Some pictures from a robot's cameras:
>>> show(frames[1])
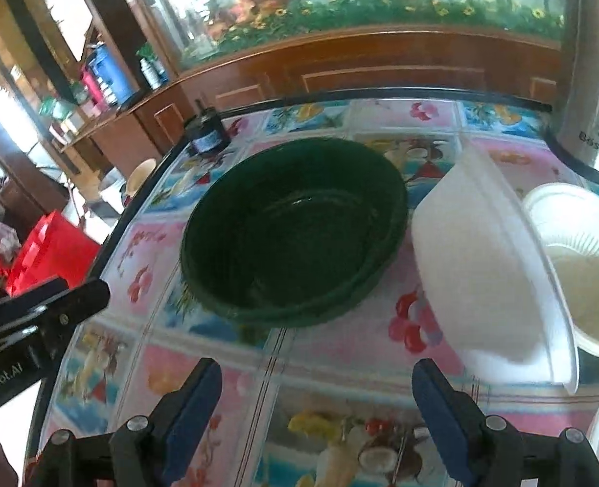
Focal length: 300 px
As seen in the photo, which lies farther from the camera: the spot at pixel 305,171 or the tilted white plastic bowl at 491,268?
The spot at pixel 305,171.
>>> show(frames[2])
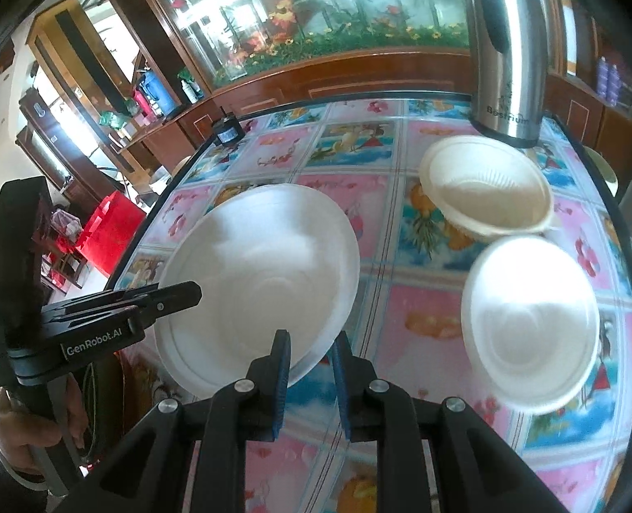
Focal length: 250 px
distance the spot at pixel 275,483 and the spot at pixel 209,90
Approximately 1.581 m.
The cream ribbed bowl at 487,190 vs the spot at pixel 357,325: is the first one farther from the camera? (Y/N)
Y.
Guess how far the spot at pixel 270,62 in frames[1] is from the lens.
Approximately 1.005 m.
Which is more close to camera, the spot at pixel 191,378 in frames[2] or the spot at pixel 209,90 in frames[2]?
The spot at pixel 191,378 in frames[2].
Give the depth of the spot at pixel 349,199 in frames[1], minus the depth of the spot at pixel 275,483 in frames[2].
0.131 m.
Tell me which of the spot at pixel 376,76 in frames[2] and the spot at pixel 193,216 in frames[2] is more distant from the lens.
The spot at pixel 376,76 in frames[2].
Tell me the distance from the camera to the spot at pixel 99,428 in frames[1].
Approximately 0.210 m.
